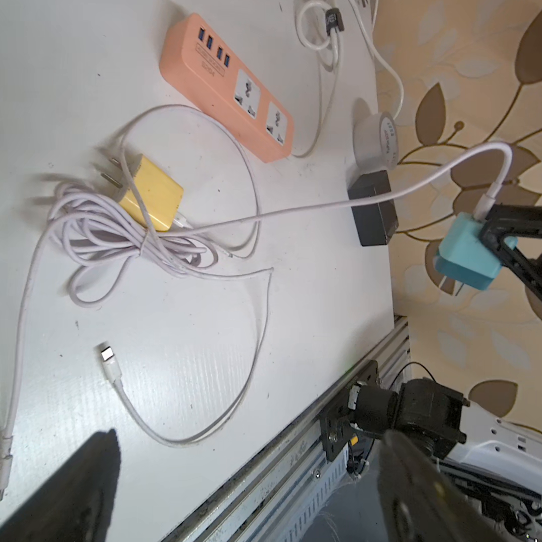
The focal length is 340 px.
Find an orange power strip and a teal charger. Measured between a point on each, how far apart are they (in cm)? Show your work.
Orange power strip: at (201, 66), depth ≈ 28.5 cm
Teal charger: at (467, 262), depth ≈ 27.2 cm
Difference in the image plane ≈ 26.6 cm
Depth difference = 28.5 − 27.2 = 1.3 cm
Distance = √(difference in the image plane² + depth difference²) = √(26.6² + 1.3²) = 26.6 cm
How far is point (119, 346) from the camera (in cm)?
25.6
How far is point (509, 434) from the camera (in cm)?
38.2
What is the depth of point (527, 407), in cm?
64.8
